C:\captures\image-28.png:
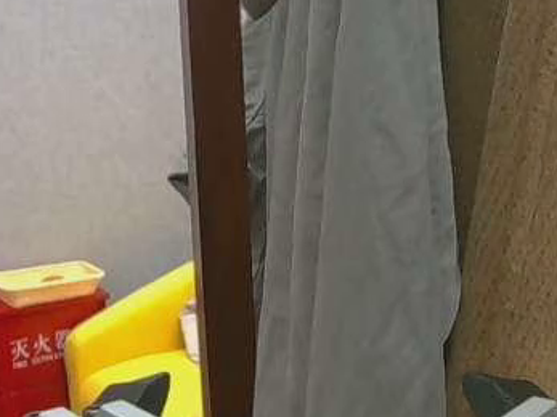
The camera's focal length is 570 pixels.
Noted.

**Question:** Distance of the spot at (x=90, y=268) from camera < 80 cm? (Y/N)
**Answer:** N

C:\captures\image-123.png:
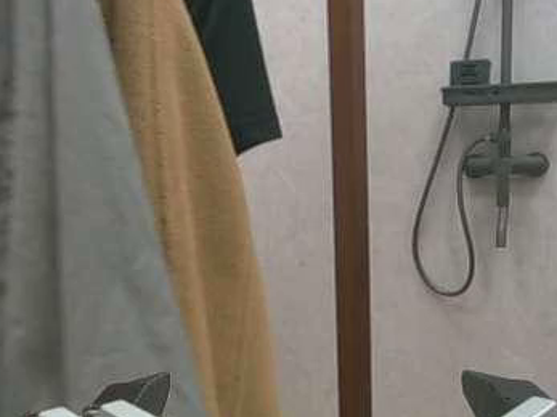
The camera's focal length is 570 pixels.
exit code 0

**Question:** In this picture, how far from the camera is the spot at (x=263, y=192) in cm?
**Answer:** The depth is 145 cm.

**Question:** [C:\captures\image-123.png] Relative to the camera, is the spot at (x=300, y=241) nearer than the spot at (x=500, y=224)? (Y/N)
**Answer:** N

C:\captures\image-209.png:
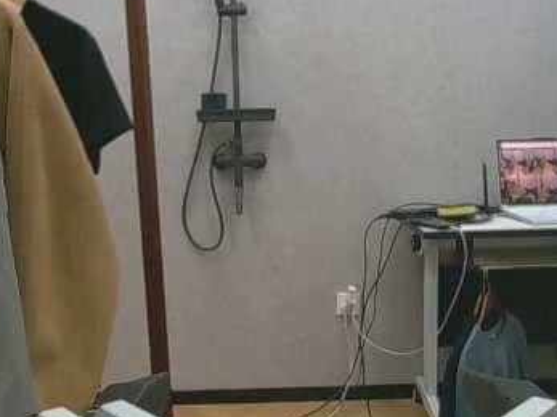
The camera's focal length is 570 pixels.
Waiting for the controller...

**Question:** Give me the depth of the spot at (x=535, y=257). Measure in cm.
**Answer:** Around 165 cm.

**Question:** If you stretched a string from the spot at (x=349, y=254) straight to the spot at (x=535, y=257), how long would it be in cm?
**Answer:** I get 60 cm.

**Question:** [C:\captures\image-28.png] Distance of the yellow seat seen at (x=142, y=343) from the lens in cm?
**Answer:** It's 130 cm away.

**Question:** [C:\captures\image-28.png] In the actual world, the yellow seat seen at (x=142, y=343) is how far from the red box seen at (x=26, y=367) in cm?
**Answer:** It comes to 25 cm.

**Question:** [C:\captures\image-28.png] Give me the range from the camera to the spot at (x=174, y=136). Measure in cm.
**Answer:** It's about 154 cm away.

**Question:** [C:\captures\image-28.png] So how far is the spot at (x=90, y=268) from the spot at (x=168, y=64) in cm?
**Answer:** ~58 cm

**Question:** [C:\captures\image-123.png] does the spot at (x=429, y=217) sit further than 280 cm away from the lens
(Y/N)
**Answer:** N

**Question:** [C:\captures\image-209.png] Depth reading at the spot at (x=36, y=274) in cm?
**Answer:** Somewhere near 67 cm.

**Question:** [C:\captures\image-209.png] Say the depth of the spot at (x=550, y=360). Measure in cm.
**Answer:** I'd say 199 cm.

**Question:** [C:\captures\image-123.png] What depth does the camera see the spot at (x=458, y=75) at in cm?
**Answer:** I'd say 121 cm.

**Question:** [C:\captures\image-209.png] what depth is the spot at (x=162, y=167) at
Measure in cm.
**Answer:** The spot at (x=162, y=167) sits about 193 cm away.

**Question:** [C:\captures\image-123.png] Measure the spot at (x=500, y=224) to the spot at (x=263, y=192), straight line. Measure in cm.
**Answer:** About 57 cm, straight-line.

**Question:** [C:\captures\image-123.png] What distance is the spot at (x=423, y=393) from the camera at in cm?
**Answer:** Somewhere near 138 cm.

